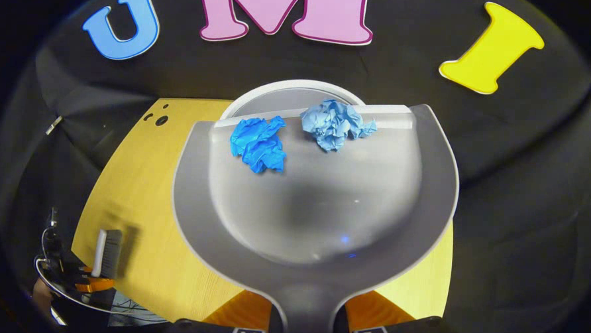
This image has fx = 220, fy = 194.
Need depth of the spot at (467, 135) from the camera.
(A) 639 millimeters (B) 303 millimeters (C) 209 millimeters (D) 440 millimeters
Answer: (D) 440 millimeters
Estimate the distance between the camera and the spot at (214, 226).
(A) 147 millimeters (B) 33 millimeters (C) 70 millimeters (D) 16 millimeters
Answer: (A) 147 millimeters
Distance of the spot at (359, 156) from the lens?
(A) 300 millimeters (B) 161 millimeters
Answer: (B) 161 millimeters
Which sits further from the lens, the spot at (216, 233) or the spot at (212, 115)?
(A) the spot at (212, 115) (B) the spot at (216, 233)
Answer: (A) the spot at (212, 115)
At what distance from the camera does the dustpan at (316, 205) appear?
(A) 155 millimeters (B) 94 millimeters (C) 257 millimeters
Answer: (A) 155 millimeters
